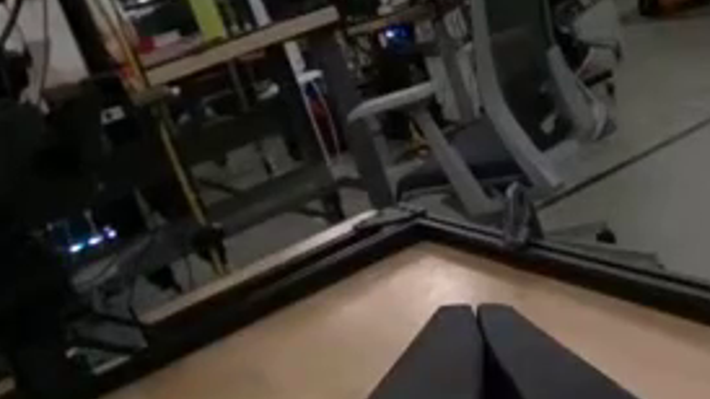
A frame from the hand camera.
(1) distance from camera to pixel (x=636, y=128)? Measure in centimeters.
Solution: About 399.1cm from the camera.
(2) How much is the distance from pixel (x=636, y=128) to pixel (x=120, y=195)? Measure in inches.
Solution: My estimate is 146.0in.
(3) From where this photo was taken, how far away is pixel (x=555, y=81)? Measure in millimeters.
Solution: It's roughly 2280mm from the lens.
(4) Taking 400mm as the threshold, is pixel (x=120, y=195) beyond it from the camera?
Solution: yes
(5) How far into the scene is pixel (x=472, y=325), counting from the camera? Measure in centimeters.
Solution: Looks like 9.6cm.
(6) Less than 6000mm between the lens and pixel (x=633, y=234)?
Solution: yes
